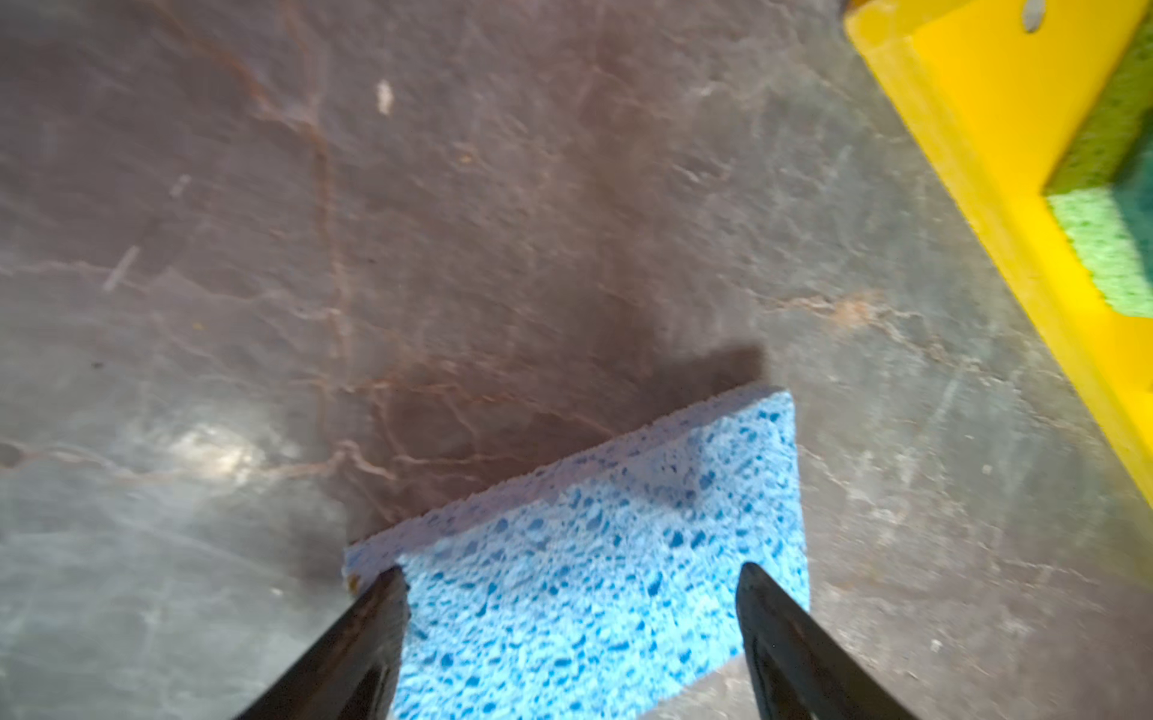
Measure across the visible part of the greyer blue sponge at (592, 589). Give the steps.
True span ≈ 11.1 cm
Opposite edges: (402, 666), (800, 505)
Apparent span = √((800 - 402)² + (666 - 505)²) = 429 px
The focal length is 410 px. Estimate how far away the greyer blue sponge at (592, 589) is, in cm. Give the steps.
Distance from the camera = focal length · true span / apparent span = 410 · 11.1 / 429 = 10.6 cm
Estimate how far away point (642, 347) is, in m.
0.111
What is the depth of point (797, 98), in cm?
11.1
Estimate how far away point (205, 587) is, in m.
0.090
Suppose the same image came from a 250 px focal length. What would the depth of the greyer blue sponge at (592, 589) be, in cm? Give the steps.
Distance from the camera = focal length · true span / apparent span = 250 · 11.1 / 429 = 6.5 cm
